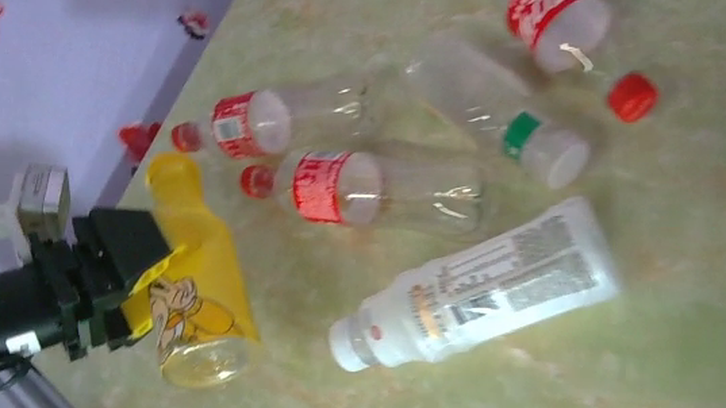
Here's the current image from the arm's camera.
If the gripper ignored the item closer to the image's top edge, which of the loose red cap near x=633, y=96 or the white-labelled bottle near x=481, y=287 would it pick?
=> The white-labelled bottle.
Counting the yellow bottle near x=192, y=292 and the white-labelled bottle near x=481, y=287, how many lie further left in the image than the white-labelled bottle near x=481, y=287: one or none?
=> One.
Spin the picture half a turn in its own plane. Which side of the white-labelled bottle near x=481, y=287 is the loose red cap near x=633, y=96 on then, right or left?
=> Left.
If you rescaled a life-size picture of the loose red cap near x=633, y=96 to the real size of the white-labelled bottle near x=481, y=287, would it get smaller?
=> No.
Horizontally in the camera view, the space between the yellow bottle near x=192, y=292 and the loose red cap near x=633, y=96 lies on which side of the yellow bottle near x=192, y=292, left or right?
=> Right.
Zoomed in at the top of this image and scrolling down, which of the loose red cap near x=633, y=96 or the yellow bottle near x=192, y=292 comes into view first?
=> The loose red cap.
